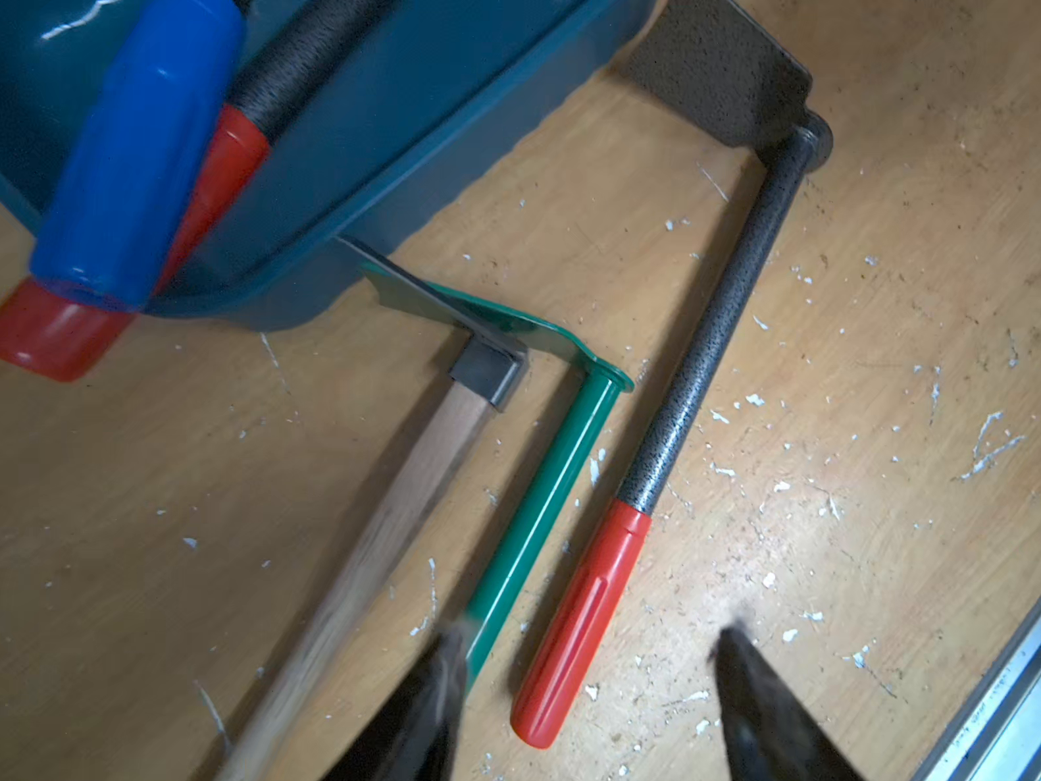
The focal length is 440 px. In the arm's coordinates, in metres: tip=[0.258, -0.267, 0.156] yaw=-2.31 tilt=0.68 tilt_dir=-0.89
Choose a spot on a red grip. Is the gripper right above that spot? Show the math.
Red grip: pixel (583, 622)
Spot straight below the gripper: (542, 556)
Error right in the image ≈ 0.019 m
Error up in the image ≈ -0.026 m
Image right, in the arm's axes = (cos(yaw), sin(yaw)) = (cos(-2.31), sin(-2.31)) = (-0.674, -0.739)
Image up, in the arm's axes = (-sin(yaw), cos(yaw)) = (0.739, -0.674)
Move = error right × image right + error up × image up = 0.019 × (-0.674, -0.739) + (-0.026) × (0.739, -0.674) = (-0.032, 0.003) m
Target = tip + move = (0.258, -0.267) + (-0.032, 0.003) = (0.226, -0.264) m
Length of the move = √((-0.032)² + 0.003²) = 0.032 m
Lined up (within 0.02 m)? 0.032 ≥ 0.02, so no
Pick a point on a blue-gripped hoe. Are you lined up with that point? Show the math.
Blue-gripped hoe: pixel (139, 149)
Spot straight below the gripper: (542, 556)
Error right in the image ≈ -0.133 m
Error up in the image ≈ 0.129 m
Image right, in the arm's axes = (cos(yaw), sin(yaw)) = (cos(-2.31), sin(-2.31)) = (-0.674, -0.739)
Image up, in the arm's axes = (-sin(yaw), cos(yaw)) = (0.739, -0.674)
Move = error right × image right + error up × image up = -0.133 × (-0.674, -0.739) + 0.129 × (0.739, -0.674) = (0.185, 0.011) m
Target = tip + move = (0.258, -0.267) + (0.185, 0.011) = (0.443, -0.256) m
Length of the move = √(0.185² + 0.011²) = 0.185 m
Lined up (within 0.02 m)? 0.185 ≥ 0.02, so no
